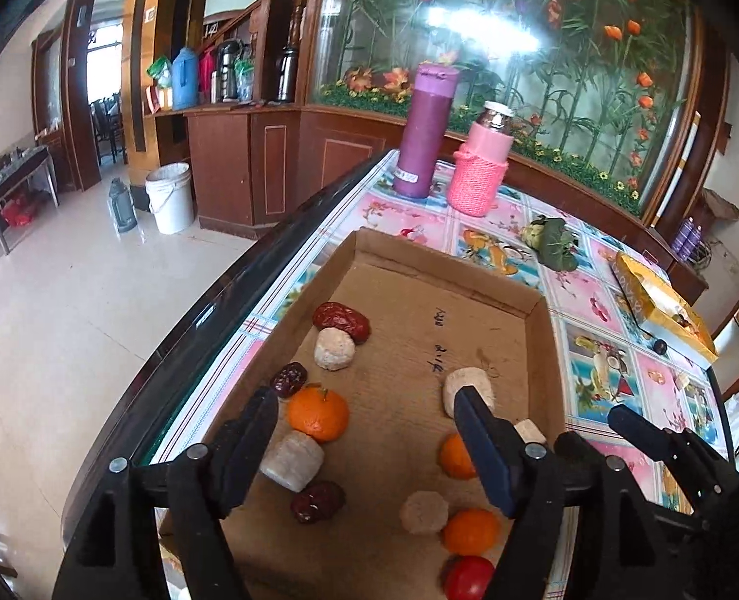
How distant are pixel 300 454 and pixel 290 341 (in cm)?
8.7

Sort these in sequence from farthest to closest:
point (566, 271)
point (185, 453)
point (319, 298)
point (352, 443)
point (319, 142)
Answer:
point (319, 142) → point (566, 271) → point (319, 298) → point (352, 443) → point (185, 453)

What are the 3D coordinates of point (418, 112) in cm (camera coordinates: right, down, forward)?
(7.2, -27.2, 36.9)

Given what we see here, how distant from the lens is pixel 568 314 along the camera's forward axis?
0.310m

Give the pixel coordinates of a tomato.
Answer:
[467,579]

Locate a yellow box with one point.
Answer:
[660,303]

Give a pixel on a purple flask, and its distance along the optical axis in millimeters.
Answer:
(426,128), 382 millimeters

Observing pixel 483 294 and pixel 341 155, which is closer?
pixel 483 294

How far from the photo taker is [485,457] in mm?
78

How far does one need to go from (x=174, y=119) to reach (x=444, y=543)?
216.9 centimetres

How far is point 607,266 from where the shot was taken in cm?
44.3

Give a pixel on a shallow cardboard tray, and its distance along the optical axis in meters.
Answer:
[537,333], 0.251 meters

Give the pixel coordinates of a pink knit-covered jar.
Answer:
(482,162)

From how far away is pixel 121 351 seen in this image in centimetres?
92.3

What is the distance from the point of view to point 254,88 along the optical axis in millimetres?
1119

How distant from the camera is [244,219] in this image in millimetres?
1463

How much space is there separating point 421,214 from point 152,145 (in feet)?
6.241

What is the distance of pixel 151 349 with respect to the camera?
0.962 metres

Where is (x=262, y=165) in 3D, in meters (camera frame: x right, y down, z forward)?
(-0.519, -0.660, 1.287)

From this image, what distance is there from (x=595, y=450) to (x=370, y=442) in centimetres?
13.4

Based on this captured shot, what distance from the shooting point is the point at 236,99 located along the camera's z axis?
3.940 feet

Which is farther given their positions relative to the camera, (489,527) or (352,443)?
(352,443)
